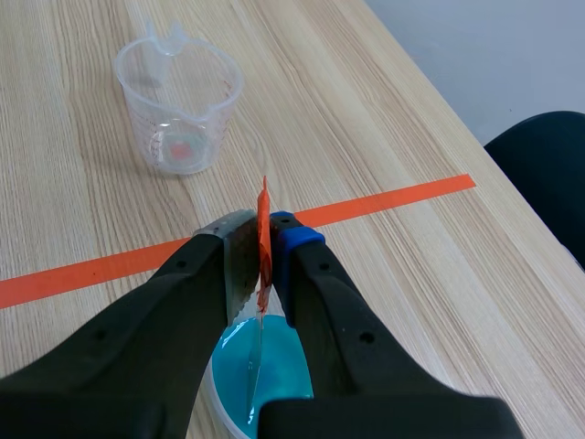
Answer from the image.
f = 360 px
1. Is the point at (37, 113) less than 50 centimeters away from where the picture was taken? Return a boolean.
True
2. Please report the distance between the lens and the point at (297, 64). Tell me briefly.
Estimated at 46.7 centimeters.
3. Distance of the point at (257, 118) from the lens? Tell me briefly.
39.4 centimeters or so.
